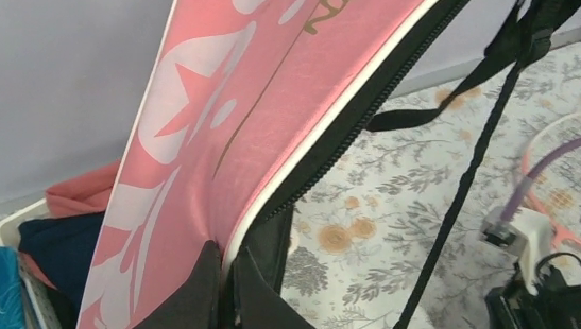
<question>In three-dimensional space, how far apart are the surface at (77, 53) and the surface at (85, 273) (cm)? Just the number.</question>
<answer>23.9</answer>
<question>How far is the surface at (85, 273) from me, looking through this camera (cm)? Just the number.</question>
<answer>48.2</answer>
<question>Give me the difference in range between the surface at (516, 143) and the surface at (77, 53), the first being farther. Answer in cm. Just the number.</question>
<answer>21.6</answer>
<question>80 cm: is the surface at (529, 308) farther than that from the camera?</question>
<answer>no</answer>
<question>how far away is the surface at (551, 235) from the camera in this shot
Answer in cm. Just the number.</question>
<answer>43.7</answer>
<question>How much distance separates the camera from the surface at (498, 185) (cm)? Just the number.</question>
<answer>63.8</answer>
